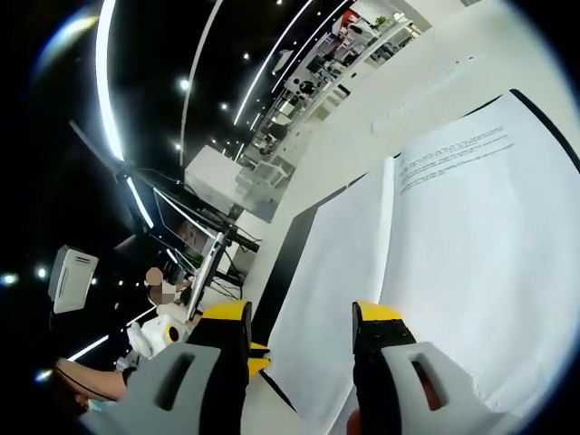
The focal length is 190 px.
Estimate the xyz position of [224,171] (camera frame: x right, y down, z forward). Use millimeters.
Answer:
(-1759, -1211, 4290)

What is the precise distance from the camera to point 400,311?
0.111 meters

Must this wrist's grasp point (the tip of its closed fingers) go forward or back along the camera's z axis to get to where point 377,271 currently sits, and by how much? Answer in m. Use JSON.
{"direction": "forward", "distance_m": 0.028}

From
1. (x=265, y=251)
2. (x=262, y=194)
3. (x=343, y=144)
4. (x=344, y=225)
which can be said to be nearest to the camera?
(x=344, y=225)

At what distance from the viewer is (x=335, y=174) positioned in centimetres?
38.2

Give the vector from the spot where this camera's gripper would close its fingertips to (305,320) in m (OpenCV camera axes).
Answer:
(0.006, 0.055, 0.080)

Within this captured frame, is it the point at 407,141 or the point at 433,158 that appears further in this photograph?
the point at 407,141

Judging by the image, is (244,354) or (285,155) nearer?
(244,354)

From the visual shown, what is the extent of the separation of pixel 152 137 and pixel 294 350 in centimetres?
378.4

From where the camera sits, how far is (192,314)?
0.411 metres

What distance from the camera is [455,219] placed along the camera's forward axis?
10.4 cm

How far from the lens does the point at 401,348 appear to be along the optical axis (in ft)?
0.177

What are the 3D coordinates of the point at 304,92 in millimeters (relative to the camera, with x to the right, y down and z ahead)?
(183, -3405, 4234)

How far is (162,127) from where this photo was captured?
98.12 inches

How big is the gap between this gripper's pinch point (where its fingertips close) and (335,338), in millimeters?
59

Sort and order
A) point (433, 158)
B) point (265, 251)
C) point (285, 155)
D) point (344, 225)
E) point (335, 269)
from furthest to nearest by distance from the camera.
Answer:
1. point (285, 155)
2. point (265, 251)
3. point (344, 225)
4. point (335, 269)
5. point (433, 158)

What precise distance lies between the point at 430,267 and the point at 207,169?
15.880 ft

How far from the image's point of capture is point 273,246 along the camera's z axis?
49.0 centimetres

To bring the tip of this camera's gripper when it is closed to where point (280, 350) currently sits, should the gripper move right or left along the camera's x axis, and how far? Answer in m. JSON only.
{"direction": "left", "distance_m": 0.026}

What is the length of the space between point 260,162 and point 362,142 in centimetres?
303.5

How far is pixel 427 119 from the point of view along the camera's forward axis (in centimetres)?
19.3

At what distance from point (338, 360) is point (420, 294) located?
0.289ft

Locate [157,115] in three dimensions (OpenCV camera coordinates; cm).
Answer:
(-231.4, -176.0, 216.6)

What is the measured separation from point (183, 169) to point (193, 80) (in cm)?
246.2

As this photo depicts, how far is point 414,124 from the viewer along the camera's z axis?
217 mm

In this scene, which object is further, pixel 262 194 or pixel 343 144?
pixel 262 194

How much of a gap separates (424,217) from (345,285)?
10.1cm
